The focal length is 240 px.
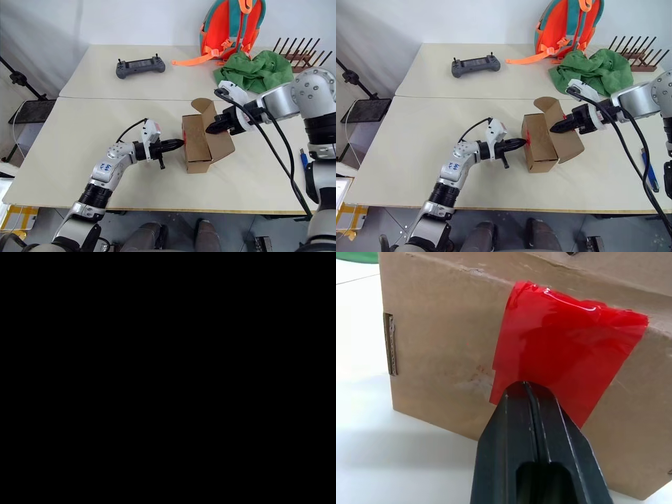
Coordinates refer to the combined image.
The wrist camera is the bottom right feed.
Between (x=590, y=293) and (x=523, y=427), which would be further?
(x=590, y=293)

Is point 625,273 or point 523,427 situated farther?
point 625,273

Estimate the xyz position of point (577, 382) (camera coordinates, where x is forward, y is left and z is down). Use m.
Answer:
(0.090, -0.028, 0.002)

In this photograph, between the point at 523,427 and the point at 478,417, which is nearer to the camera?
the point at 523,427

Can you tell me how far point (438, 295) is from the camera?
9.2cm

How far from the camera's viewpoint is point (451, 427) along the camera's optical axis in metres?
0.14

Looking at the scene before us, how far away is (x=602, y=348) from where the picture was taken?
7.8 centimetres

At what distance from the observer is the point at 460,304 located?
0.301 ft

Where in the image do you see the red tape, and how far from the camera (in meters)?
(569, 350), 0.082 meters

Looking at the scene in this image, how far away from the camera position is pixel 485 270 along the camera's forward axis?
0.09m

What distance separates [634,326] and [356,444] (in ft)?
0.43

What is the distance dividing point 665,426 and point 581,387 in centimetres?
4.2

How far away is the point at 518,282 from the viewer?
0.264 feet

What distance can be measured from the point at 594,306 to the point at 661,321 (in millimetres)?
33

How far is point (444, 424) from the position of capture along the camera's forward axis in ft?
0.44

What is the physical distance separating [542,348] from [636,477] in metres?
0.09

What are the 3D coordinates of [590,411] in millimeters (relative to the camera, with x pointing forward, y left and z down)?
(99, -36, 14)

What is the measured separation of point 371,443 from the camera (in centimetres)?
12.2
